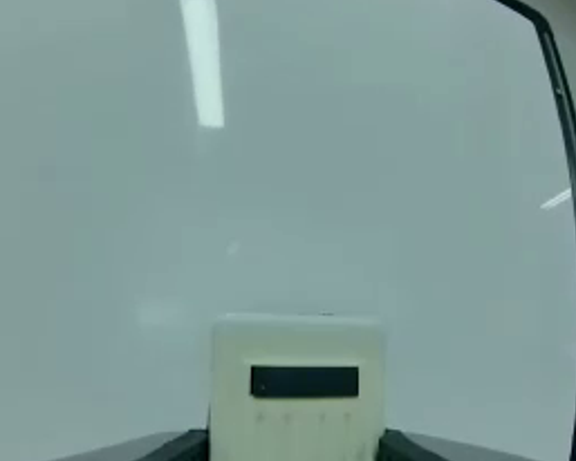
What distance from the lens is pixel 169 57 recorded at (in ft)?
0.51

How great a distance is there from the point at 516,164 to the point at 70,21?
265mm

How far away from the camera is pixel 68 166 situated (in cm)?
13.1

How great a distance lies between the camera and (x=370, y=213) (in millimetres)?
147

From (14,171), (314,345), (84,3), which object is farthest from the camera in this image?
(84,3)

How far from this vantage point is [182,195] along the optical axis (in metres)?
0.14

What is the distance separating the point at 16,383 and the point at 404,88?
228 mm

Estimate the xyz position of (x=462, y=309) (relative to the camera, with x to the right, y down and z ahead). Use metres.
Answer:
(0.080, 0.036, 0.141)

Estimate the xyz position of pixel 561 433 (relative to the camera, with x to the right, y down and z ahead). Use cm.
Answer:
(14.6, 10.5, 12.9)

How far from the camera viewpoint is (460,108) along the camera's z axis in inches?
7.09

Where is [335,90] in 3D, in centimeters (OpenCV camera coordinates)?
(2.3, -7.2, 16.6)

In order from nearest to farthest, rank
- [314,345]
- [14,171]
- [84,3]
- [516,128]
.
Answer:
[314,345], [14,171], [84,3], [516,128]

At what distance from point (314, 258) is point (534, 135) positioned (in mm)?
175

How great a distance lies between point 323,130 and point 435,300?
0.308 feet

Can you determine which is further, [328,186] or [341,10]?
[341,10]

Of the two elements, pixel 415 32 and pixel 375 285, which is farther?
pixel 415 32

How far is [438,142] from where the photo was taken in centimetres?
16.8

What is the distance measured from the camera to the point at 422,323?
5.35 inches

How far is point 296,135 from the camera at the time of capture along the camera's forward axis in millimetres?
154

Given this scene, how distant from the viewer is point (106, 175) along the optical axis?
0.13m

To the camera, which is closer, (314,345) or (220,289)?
(314,345)

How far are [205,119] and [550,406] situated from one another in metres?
0.22

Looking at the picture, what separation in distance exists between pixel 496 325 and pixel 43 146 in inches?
8.83
